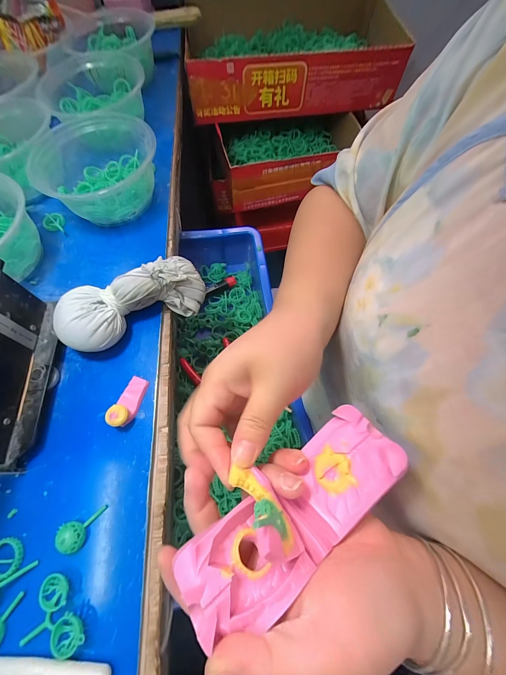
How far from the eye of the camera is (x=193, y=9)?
514mm

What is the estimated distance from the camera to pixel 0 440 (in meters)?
0.21

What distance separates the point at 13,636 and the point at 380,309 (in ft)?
1.11

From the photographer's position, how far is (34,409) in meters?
0.23

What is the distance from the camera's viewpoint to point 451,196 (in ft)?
0.55

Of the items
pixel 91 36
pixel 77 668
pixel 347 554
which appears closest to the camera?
pixel 347 554

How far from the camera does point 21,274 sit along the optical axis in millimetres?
292

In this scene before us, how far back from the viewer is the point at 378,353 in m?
0.19

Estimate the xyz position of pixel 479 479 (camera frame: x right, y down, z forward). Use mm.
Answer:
(118, 75, 147)

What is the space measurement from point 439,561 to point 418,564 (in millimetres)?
23

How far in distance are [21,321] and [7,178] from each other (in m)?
0.16

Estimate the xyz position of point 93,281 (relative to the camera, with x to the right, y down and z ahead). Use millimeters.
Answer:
(-176, -61, 299)

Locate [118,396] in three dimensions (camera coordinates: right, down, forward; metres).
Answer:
(-0.125, 0.055, 0.249)

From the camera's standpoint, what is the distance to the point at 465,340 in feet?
0.54

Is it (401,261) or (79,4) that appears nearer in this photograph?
(401,261)

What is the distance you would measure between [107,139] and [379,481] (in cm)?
45.4

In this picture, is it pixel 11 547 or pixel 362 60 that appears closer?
pixel 11 547

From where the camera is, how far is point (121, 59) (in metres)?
0.37

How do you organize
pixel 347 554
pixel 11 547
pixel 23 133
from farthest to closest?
pixel 23 133 → pixel 11 547 → pixel 347 554

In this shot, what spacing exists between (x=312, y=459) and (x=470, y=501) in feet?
0.27

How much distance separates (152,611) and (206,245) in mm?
412

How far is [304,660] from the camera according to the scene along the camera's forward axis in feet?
0.35

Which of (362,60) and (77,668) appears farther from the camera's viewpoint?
(362,60)
